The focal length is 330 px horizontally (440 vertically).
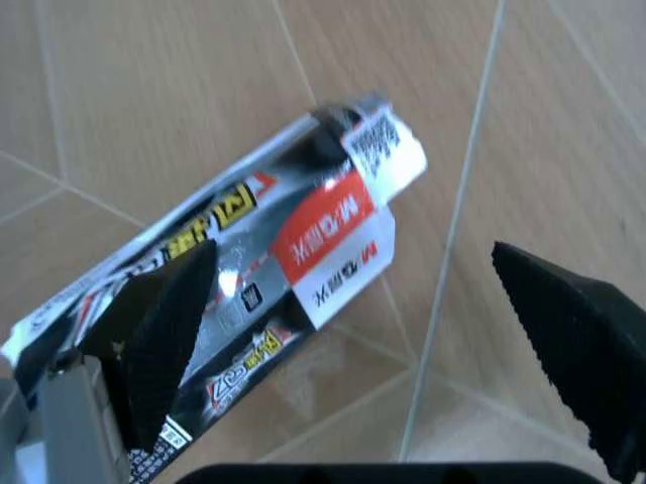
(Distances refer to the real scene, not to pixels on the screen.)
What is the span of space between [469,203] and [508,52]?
7.3 centimetres

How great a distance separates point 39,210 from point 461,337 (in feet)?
0.761

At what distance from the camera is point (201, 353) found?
0.442 ft

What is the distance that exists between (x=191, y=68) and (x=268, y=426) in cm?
15.8

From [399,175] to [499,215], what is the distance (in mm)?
66

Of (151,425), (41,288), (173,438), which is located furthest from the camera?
(41,288)

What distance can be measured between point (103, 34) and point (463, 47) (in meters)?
0.221

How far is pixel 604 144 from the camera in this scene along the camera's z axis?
0.168 metres

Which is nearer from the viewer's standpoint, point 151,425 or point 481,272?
point 151,425

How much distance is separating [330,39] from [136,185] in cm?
12.8

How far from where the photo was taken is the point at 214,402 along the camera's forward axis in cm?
14.4

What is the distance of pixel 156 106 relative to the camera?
0.624 ft

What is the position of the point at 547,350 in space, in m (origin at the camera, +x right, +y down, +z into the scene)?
(0.068, 0.024, 0.097)

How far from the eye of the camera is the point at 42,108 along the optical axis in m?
0.195

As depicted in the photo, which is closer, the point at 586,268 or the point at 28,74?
the point at 586,268

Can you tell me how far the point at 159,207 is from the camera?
0.581 ft

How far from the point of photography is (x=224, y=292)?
0.441 ft

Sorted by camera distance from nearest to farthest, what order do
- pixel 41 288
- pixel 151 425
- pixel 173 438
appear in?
pixel 151 425 < pixel 173 438 < pixel 41 288

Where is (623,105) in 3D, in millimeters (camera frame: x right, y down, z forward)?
(161, -55, 171)

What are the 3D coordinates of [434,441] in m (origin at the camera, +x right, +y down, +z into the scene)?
(0.051, 0.067, 0.145)

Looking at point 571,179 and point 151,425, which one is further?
point 571,179

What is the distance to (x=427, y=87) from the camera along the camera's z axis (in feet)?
0.594

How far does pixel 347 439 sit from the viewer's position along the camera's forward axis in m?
0.148
